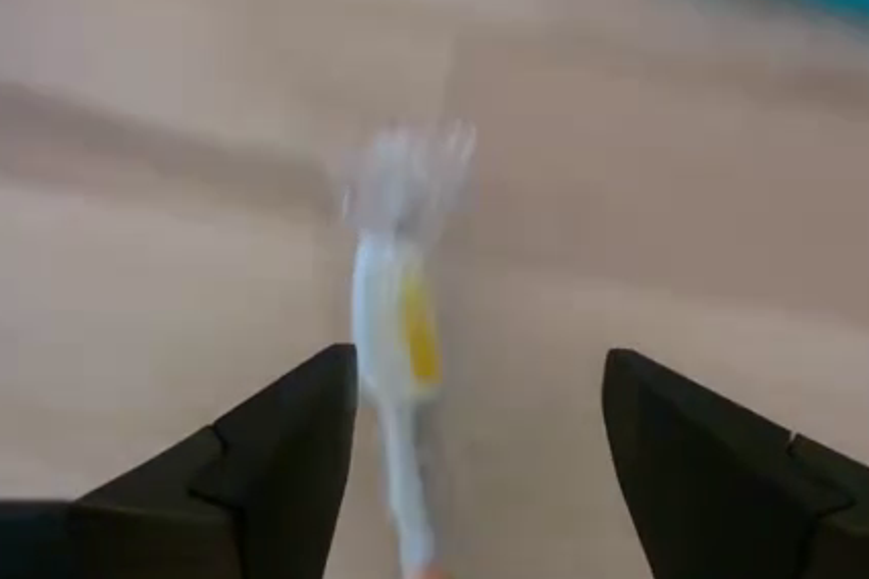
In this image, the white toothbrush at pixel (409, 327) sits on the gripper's left.
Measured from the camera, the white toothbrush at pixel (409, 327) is 14.1 cm away.
